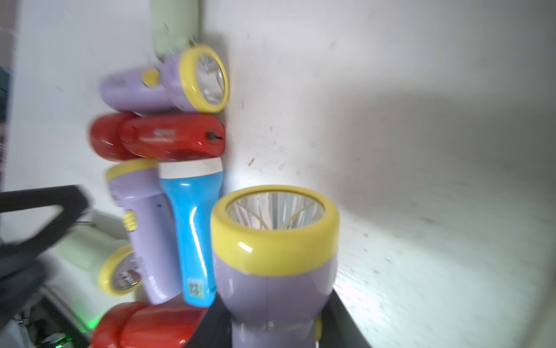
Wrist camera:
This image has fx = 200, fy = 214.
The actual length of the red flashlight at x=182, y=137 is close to 12.2 centimeters.
